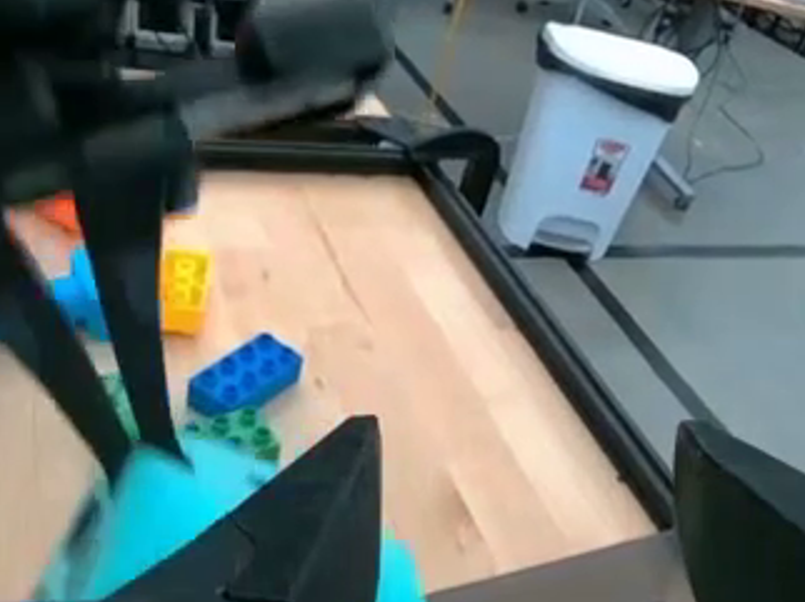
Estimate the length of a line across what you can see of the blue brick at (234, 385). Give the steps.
Real size ≈ 6.7 cm
Edges: (196, 410), (291, 350)
Size in pixels = sqrt((291 - 196)^2 + (410 - 350)^2) = 112 px
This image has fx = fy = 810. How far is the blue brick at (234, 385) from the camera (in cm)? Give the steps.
Distance from the camera = focal length * real size / size in pixels = 810 * 6.7 / 112 = 48.5 cm
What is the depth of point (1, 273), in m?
0.171
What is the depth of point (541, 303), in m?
0.609
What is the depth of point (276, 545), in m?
0.070
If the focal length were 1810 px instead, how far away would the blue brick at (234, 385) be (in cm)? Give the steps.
Distance from the camera = focal length * real size / size in pixels = 1810 * 6.7 / 112 = 108.3 cm
